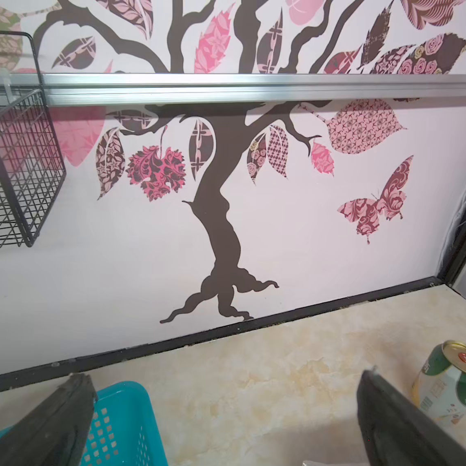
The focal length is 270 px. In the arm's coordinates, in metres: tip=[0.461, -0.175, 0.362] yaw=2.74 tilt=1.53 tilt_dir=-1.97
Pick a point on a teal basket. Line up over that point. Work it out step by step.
Teal basket: pixel (123, 460)
Where the gripper would land: below the image
Offset right in the image ≈ -0.117 m
Offset up in the image ≈ 0.123 m
Image right, in the arm's axes = (cos(yaw), sin(yaw)) = (cos(2.74), sin(2.74)) = (-0.920, 0.391)
Image up, in the arm's axes = (-sin(yaw), cos(yaw)) = (-0.391, -0.920)
Move = offset right * image right + offset up * image up = -0.117 * (-0.920, 0.391) + 0.123 * (-0.391, -0.920) = (0.060, -0.159) m
New position = tip + move = (0.461, -0.175) + (0.060, -0.159) = (0.521, -0.334) m
Distance to move = sqrt(0.060^2 + (-0.159)^2) = 0.170 m
Lined up to begin with (within 0.02 m)? 0.170 >= 0.02, so no
